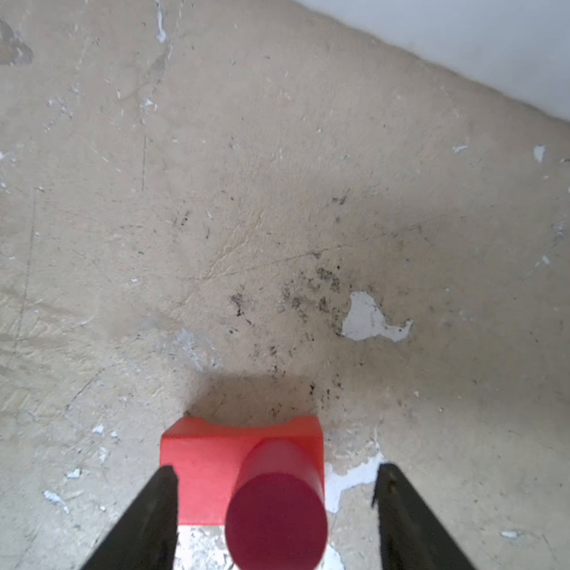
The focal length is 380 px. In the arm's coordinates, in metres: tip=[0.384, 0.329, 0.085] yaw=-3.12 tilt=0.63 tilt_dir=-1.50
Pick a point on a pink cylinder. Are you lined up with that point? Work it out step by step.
Pink cylinder: at (275, 527)
Where the gripper would land if lowered straight down: (273, 463)
Offset right in the picture ≈ 0.001 m
Offset up in the picture ≈ -0.015 m
Picture right, in the arm's axes = (cos(yaw), sin(yaw)) = (cos(-3.12), sin(-3.12)) = (-1.000, -0.022)
Picture up, in the arm's axes = (-sin(yaw), cos(yaw)) = (0.022, -1.000)
Move = offset right × picture right + offset up × picture up = 0.001 × (-1.000, -0.022) + (-0.015) × (0.022, -1.000) = (-0.001, 0.015) m
New position = tip + move = (0.384, 0.329) + (-0.001, 0.015) = (0.383, 0.344) m
Length of the move = √((-0.001)² + 0.015²) = 0.015 m
Lined up (within 0.02 m)? 0.015 < 0.02, so yes
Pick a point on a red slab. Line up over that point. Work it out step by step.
Red slab: at (203, 466)
Where the gripper would land if lowered straight down: (273, 463)
Offset right in the picture ≈ -0.026 m
Offset up in the picture ≈ -0.008 m
Picture right, in the arm's axes = (cos(yaw), sin(yaw)) = (cos(-3.12), sin(-3.12)) = (-1.000, -0.022)
Picture up, in the arm's axes = (-sin(yaw), cos(yaw)) = (0.022, -1.000)
Move = offset right × picture right + offset up × picture up = -0.026 × (-1.000, -0.022) + (-0.008) × (0.022, -1.000) = (0.026, 0.009) m
New position = tip + move = (0.384, 0.329) + (0.026, 0.009) = (0.410, 0.338) m
Length of the move = √(0.026² + 0.009²) = 0.028 m
Lined up already (within 0.02 m)? 0.028 ≥ 0.02, so no
